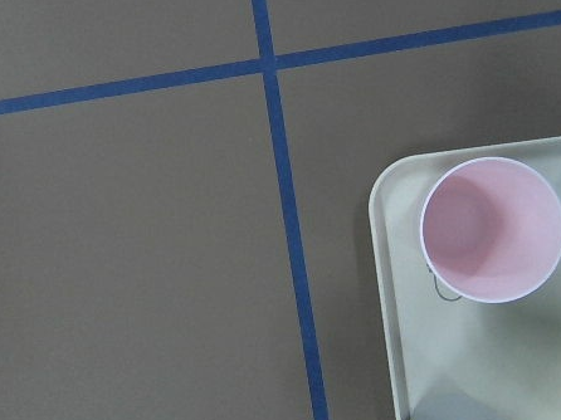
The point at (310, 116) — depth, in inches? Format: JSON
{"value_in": 15.8}

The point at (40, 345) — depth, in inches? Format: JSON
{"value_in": 16.1}

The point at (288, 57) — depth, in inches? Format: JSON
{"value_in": 15.8}

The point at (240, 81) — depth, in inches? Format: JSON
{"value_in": 15.8}

